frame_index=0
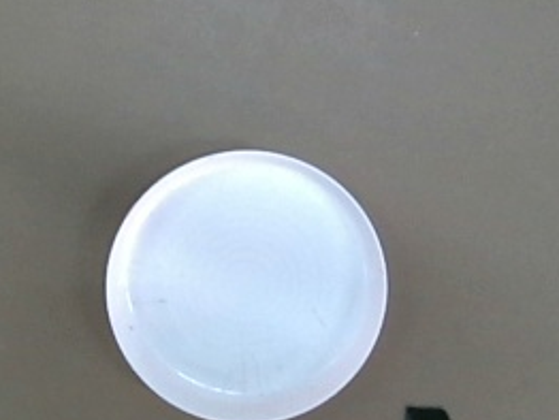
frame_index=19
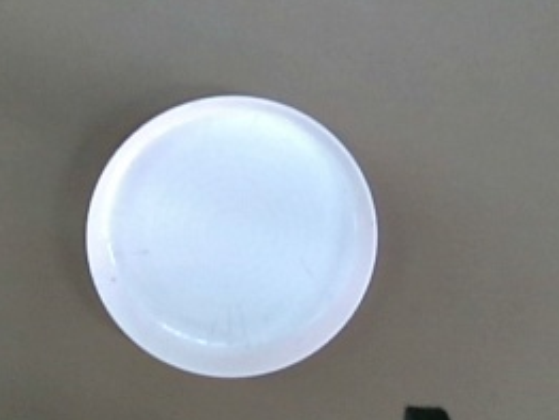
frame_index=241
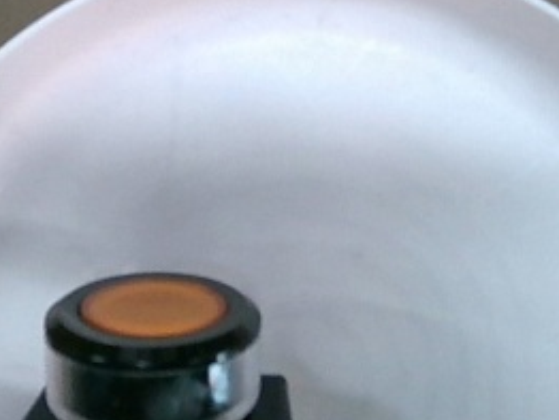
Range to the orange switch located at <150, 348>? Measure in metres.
Depth: 0.127 metres.
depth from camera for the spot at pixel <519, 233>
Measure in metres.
Depth: 0.171 metres.
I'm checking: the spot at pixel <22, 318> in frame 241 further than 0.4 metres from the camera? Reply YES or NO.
NO
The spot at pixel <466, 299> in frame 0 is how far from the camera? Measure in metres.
0.577 metres, roughly.
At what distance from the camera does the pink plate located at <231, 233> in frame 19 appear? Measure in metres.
0.538 metres.
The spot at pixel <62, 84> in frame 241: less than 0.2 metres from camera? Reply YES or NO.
YES
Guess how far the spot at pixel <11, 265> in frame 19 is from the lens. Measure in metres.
It's about 0.539 metres away.
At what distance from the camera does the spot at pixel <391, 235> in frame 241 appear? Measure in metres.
Roughly 0.172 metres from the viewpoint.
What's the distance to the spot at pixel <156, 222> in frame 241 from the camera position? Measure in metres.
0.170 metres, roughly.
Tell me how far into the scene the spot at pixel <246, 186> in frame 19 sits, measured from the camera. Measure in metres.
Looks like 0.530 metres.
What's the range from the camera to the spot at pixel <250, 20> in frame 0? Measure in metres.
0.535 metres.
